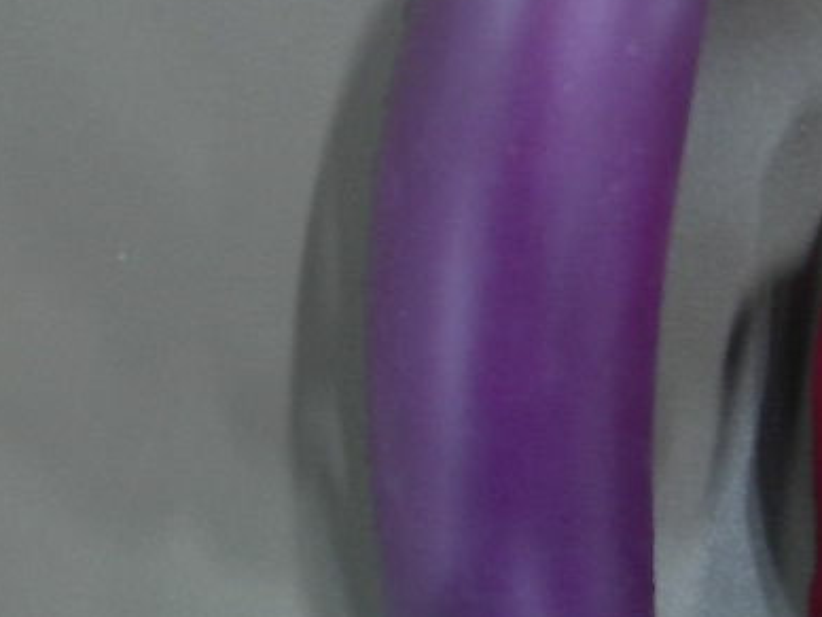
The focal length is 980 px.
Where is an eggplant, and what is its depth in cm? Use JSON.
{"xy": [534, 132], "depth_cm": 11.5}
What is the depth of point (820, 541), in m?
0.143
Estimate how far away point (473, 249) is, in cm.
11.7
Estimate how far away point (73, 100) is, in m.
0.154
